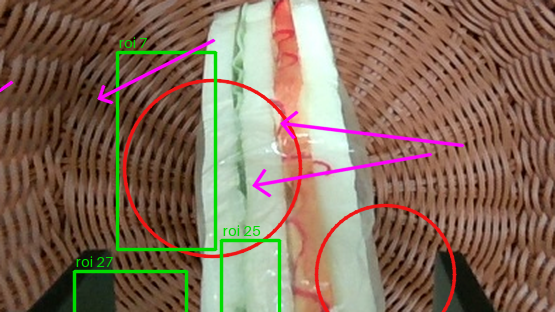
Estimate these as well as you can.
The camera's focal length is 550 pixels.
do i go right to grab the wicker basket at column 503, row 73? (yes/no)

Yes.

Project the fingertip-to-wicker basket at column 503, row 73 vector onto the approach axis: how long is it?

I'd say 95 mm.

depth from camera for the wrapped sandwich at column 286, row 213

Depth: 164 mm.

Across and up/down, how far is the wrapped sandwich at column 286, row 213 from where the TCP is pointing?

That's 2 mm to the right and 14 mm up.

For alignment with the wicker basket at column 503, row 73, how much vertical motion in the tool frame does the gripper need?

Move 43 mm up.

